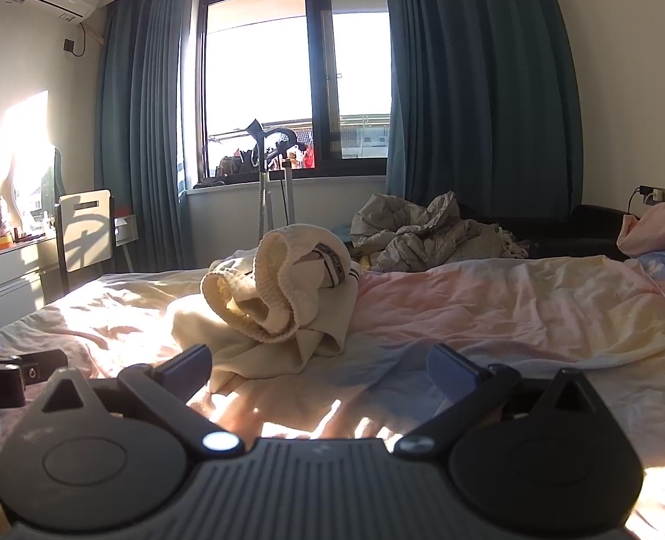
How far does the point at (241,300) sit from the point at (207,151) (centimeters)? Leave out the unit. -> 189.5
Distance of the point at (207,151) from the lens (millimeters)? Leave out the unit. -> 1990
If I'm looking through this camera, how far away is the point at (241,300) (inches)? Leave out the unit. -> 17.0
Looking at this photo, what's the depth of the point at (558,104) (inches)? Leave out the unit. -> 57.6
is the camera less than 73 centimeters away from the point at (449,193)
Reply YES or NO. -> NO
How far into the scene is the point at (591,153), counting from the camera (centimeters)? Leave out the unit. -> 143.2
